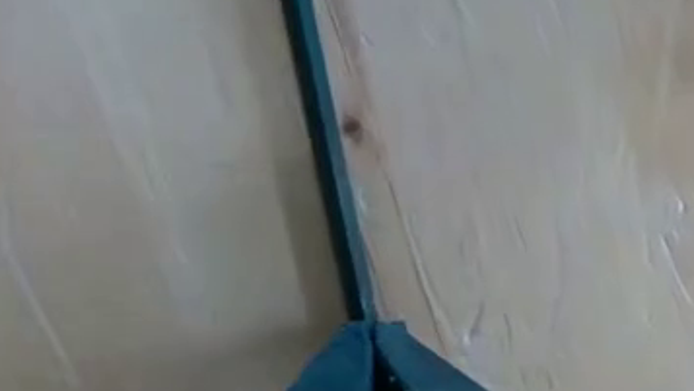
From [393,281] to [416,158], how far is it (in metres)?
0.020

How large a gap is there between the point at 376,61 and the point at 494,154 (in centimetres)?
2.4

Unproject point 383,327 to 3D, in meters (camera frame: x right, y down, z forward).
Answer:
(0.006, 0.021, 0.100)

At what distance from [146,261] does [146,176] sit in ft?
0.043

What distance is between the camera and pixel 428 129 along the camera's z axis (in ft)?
0.335

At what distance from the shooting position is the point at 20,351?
0.092m

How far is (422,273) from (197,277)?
0.117 feet

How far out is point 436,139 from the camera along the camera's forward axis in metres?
0.102

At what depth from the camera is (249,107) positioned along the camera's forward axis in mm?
98

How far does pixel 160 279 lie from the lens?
0.096m

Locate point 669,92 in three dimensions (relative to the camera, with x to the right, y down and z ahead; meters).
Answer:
(0.053, -0.017, 0.108)

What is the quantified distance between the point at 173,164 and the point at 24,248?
0.086ft

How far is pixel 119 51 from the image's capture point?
9.5 centimetres

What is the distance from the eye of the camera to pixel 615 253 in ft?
0.349

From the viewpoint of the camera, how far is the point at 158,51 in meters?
0.096

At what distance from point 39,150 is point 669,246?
0.103m

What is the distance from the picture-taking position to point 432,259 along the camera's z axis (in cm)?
10.2

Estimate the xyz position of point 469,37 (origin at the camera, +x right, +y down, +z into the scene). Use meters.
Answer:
(0.019, -0.025, 0.103)
